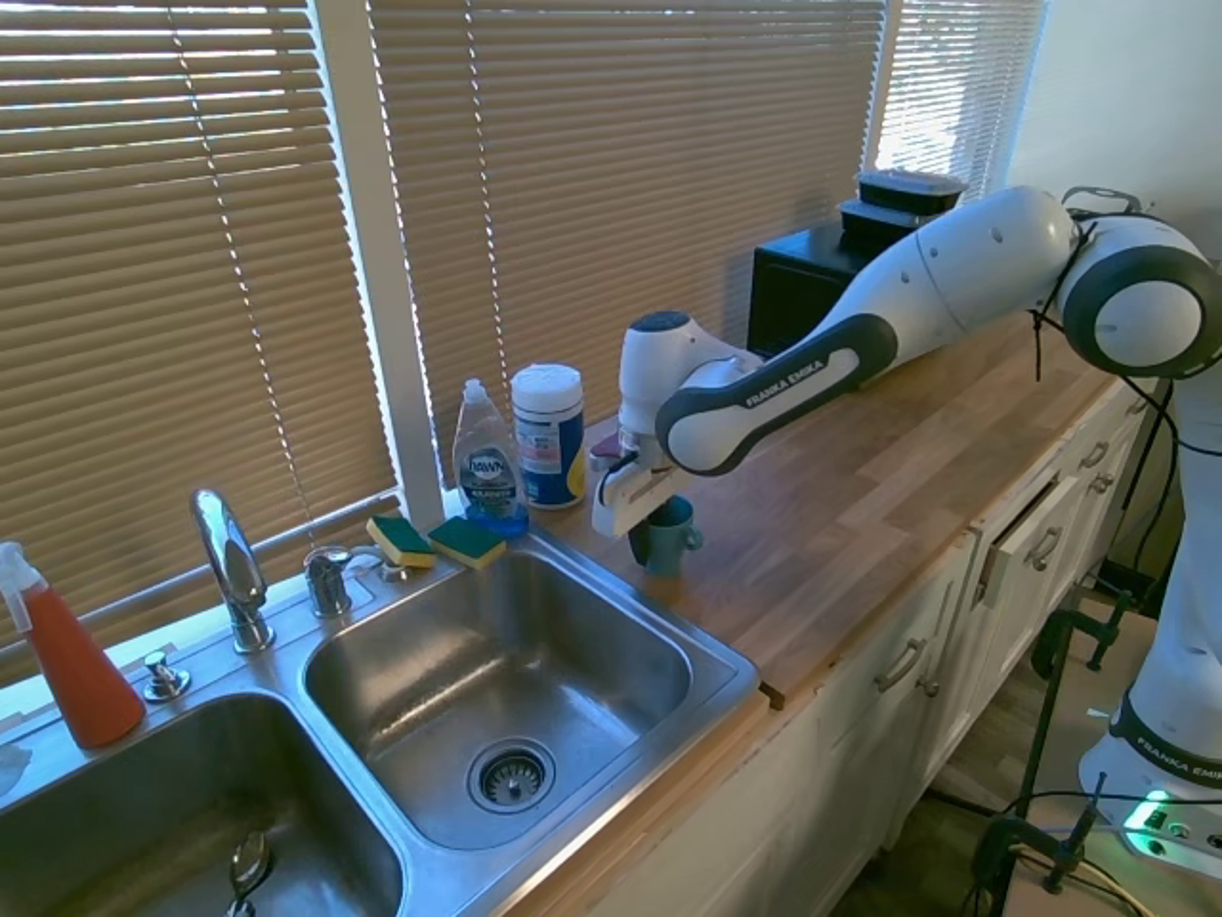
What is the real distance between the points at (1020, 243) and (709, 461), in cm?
33.7
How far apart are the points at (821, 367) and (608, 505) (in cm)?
31.2
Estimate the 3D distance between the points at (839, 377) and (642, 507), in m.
0.323
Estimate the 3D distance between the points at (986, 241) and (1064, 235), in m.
0.061
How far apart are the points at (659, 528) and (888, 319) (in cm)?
44.0
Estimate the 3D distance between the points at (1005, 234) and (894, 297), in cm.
10.0
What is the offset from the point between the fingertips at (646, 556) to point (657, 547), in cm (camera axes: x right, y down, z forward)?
1.6, -1.4, -0.4
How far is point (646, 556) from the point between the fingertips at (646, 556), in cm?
2.7
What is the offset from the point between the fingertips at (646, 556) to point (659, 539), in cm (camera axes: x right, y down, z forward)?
1.8, -2.5, -1.3
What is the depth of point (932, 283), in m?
0.686
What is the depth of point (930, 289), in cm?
68.8
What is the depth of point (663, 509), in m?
1.016
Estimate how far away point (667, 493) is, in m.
0.993
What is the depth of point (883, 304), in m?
0.701
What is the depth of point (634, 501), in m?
0.932
